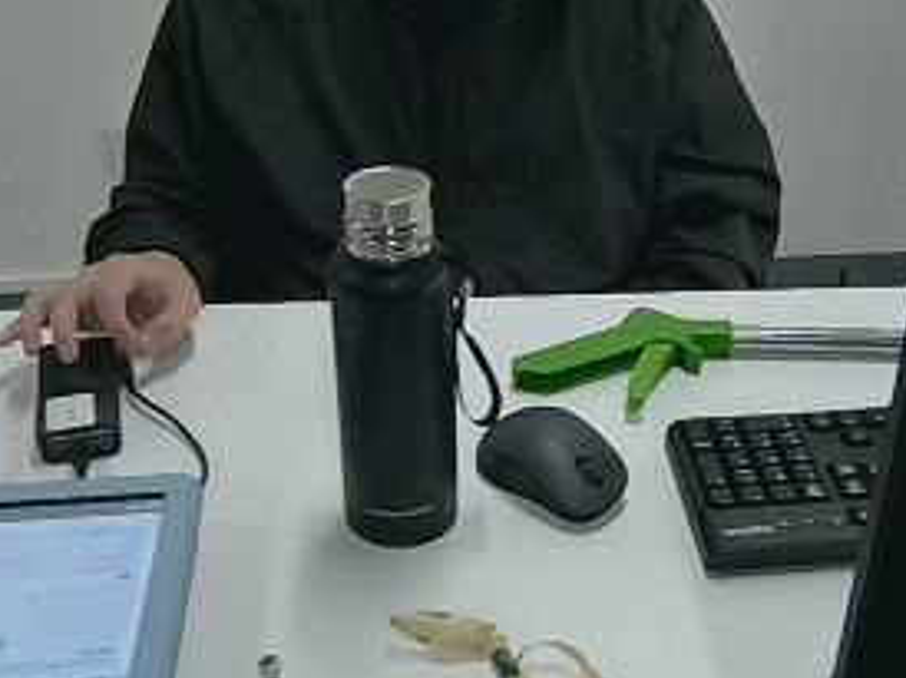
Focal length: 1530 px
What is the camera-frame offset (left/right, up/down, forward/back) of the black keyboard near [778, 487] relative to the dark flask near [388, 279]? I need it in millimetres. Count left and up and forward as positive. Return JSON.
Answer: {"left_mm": -228, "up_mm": -124, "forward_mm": 97}
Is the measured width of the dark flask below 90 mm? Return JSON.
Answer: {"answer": true}
